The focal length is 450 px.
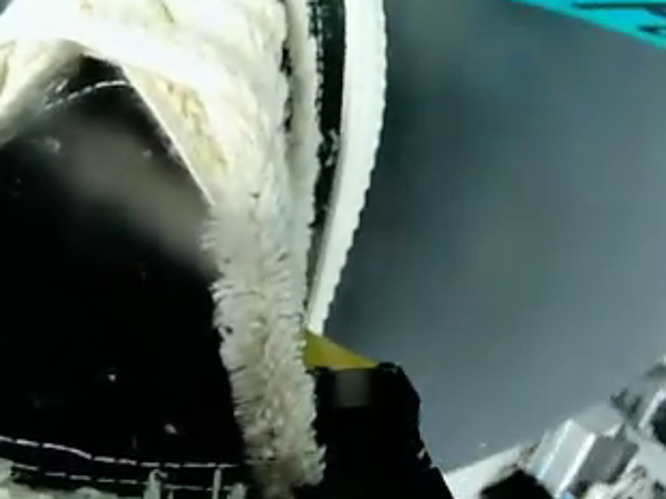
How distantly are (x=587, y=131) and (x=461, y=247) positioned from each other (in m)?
0.119

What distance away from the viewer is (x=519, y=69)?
222 millimetres

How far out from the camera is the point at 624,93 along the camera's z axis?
26.0 cm

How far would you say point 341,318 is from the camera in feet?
0.792

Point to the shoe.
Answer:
[142, 236]

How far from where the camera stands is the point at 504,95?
0.224 m

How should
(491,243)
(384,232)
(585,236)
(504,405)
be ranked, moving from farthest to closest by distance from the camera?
(504,405), (585,236), (491,243), (384,232)

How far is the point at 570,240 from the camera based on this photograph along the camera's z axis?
28.7cm

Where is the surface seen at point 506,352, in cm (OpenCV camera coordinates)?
(12.5, 7.7, 30.6)

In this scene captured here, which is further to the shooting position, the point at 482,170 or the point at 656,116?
the point at 656,116

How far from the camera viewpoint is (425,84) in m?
0.207

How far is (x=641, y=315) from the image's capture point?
37.9 centimetres

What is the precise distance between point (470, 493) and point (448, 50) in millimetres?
2128

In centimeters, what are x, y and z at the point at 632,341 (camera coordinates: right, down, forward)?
(31.2, 11.0, 39.2)

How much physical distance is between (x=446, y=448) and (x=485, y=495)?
190.8cm

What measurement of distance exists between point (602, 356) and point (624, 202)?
0.159 meters

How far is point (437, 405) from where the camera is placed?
0.302 metres

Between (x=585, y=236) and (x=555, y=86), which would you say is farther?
(x=585, y=236)
